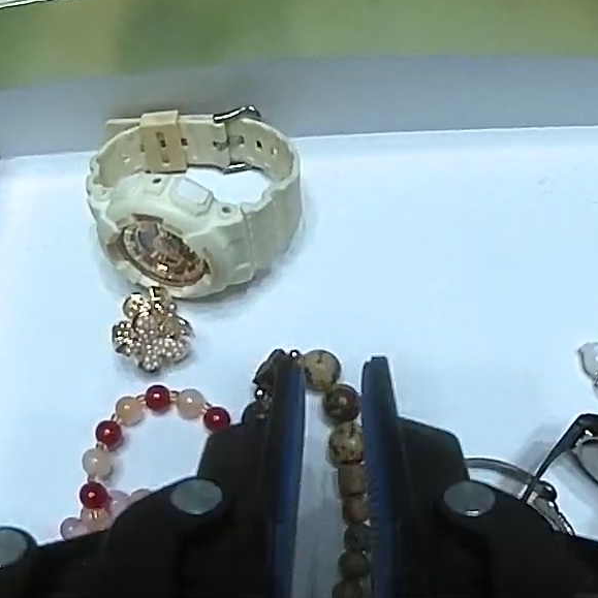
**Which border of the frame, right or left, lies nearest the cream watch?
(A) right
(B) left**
(B)

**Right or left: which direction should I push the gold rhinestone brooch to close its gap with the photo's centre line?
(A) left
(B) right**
(B)

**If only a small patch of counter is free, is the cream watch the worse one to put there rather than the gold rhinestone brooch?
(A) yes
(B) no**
(A)

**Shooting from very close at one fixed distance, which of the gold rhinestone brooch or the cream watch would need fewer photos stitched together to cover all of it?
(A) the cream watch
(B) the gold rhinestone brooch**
(B)

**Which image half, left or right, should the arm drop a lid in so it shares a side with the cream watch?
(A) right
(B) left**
(B)

